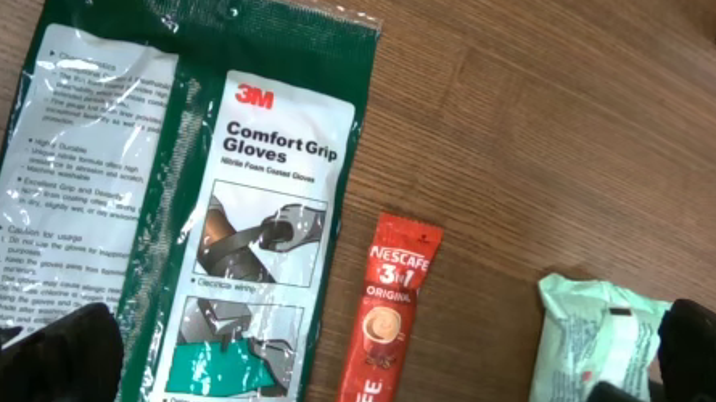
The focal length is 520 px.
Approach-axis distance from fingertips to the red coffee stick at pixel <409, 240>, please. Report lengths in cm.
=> about 13 cm
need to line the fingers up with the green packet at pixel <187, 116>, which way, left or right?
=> left
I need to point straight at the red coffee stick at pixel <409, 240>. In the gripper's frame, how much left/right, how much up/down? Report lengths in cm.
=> right by 1 cm and down by 8 cm
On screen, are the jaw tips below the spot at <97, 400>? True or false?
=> false
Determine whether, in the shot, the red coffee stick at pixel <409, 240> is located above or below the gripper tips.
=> above
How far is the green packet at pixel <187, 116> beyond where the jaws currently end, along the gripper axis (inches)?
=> about 5 in
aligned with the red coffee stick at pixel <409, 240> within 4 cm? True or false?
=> false
